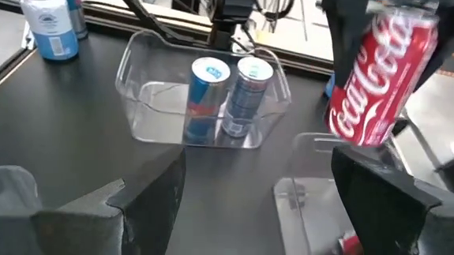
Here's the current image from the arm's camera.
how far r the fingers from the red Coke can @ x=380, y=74 About 0.158 m
